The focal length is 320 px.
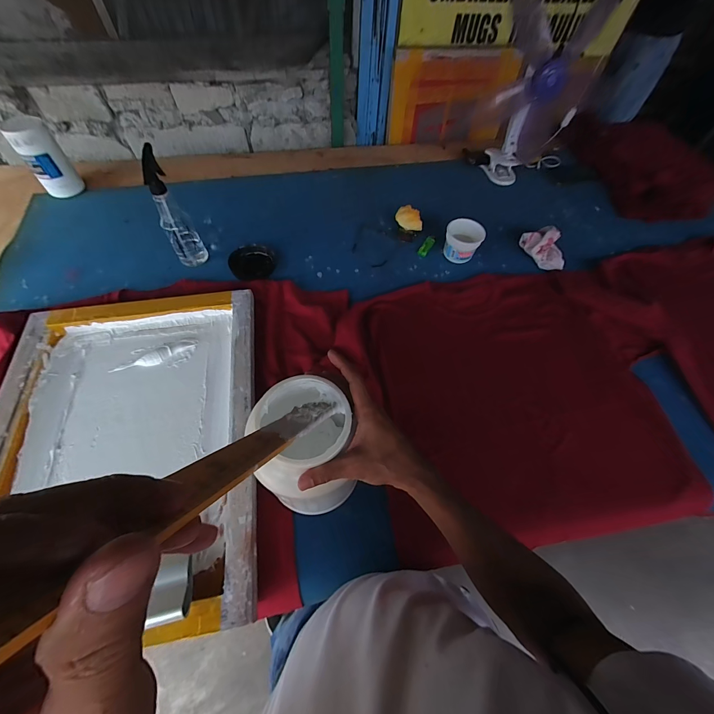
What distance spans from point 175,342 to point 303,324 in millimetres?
274

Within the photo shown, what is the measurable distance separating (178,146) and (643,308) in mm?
1488

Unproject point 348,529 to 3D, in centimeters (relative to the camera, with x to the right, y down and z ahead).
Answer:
(-1.3, 28.1, 51.8)

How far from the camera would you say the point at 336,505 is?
0.527 m

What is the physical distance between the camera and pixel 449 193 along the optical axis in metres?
1.167

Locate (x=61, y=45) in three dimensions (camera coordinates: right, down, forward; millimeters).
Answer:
(-821, -864, 879)

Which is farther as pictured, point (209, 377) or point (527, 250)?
point (527, 250)

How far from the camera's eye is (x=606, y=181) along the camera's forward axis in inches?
40.82

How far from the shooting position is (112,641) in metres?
0.085

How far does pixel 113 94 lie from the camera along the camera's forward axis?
1.010 m

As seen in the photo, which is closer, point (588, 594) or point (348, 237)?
point (348, 237)

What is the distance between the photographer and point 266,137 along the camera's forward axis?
1.170 meters

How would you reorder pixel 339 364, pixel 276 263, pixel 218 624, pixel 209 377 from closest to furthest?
pixel 339 364 → pixel 218 624 → pixel 209 377 → pixel 276 263

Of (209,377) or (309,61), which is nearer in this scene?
(209,377)

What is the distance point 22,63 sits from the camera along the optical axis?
906mm

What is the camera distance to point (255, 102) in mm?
1082

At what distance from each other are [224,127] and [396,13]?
0.647m

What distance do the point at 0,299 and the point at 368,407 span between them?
3.104 feet

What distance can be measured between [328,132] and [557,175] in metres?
0.821

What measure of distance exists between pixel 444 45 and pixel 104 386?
4.447 feet

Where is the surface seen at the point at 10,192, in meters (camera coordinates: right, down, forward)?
(-0.998, -0.473, 0.914)

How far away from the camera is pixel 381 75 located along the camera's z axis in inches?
42.19

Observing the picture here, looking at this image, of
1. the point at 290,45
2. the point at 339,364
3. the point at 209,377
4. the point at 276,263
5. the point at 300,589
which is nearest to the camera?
the point at 339,364
